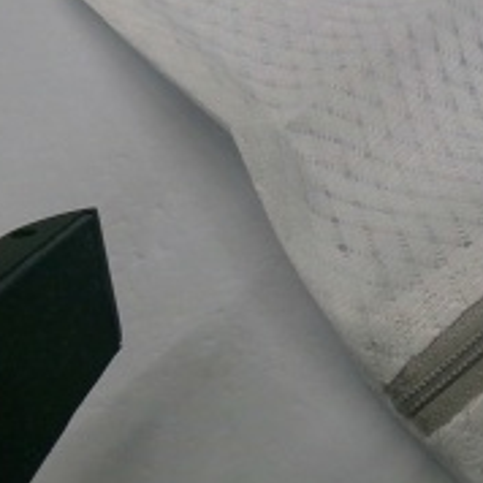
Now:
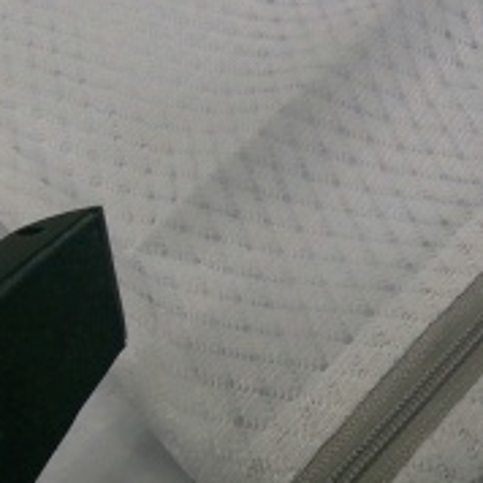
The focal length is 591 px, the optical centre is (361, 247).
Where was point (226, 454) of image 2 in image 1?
[374, 313]
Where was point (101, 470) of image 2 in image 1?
[254, 319]
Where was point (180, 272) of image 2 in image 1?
[327, 154]
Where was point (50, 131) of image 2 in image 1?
[202, 26]
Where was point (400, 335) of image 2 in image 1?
out of view
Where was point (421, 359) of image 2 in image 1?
out of view
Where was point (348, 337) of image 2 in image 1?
out of view
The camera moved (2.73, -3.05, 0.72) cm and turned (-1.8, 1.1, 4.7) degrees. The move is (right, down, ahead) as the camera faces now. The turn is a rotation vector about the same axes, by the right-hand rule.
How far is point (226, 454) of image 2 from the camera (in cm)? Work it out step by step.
Match in image 1: (374, 313)
Lens distortion: small
Without the rotation = (374, 313) rotated by (1.8, -1.1, -4.7) degrees = (367, 293)
Parallax in y = 293 - 454 = -161 px
Pixels from centre = 293 - 247 = 46 px
Depth = (focal length * move down - pixels from centre * move ahead) / parallax = (591 * (-3.05) - 46 * 0.72) / (-161) = (-1802.55 - 33.12) / (-161) = -1835.67 / (-161) = 11.4 cm
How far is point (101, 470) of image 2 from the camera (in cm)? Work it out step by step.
Match in image 1: (254, 319)
Lens distortion: small
Without the rotation = (254, 319) rotated by (1.8, -1.1, -4.7) degrees = (248, 309)
Parallax in y = 309 - 470 = -161 px
Pixels from centre = 309 - 247 = 62 px
Depth = (focal length * move down - pixels from centre * move ahead) / parallax = (591 * (-3.05) - 62 * 0.72) / (-161) = (-1802.55 - 44.64) / (-161) = -1847.19 / (-161) = 11.5 cm
